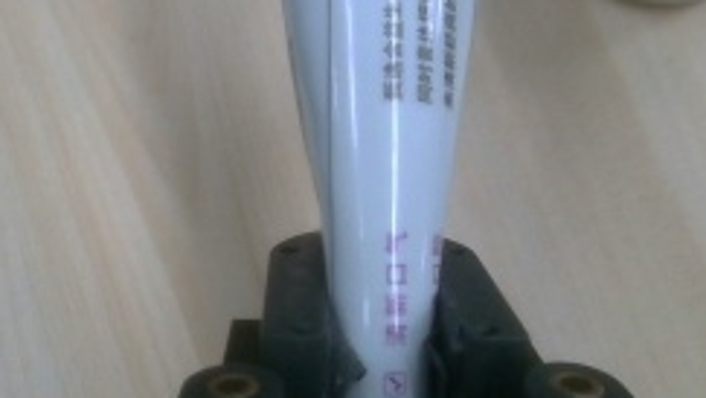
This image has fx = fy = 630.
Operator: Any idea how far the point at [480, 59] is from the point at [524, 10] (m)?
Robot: About 0.022 m.
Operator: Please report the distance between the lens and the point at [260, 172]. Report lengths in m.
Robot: It's about 0.166 m away.
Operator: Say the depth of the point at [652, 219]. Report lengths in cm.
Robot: Somewhere near 18.2 cm.
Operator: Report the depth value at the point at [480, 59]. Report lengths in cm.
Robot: Approximately 18.6 cm.
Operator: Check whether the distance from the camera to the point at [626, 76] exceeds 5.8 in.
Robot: yep
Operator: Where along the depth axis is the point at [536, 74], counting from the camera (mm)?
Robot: That's 188 mm.
